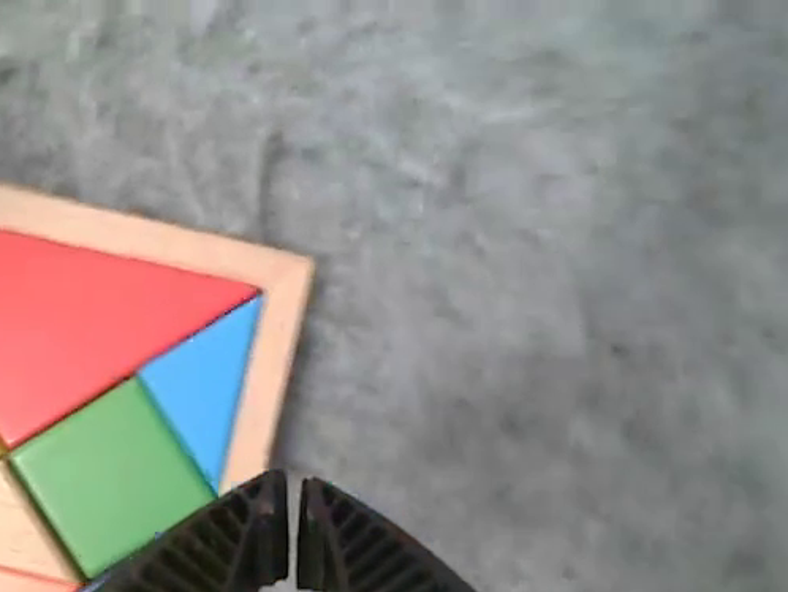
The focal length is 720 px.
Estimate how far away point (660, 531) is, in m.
0.186
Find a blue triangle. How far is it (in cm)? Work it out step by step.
Position in the image: (193, 383)
Edge pixels: (138, 372), (240, 395)
Size in the image = √((240 − 138)² + (395 − 372)²) = 105 px
True size ≈ 2.5 cm
Depth = focal length × true size ÷ size in the image = 720 × 2.5 ÷ 105 = 17.1 cm
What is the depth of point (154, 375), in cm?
17.5
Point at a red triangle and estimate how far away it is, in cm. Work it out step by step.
Position in the image: (38, 323)
Edge pixels: (7, 443), (52, 242)
Size in the image = √((52 − 7)² + (443 − 242)²) = 206 px
True size ≈ 5.0 cm
Depth = focal length × true size ÷ size in the image = 720 × 5.0 ÷ 206 = 17.5 cm
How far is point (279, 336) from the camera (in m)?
0.172
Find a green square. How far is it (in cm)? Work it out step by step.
Position in the image: (113, 478)
Edge pixels: (46, 518), (173, 435)
Size in the image = √((173 − 46)² + (518 − 435)²) = 152 px
True size ≈ 3.7 cm
Depth = focal length × true size ÷ size in the image = 720 × 3.7 ÷ 152 = 17.5 cm
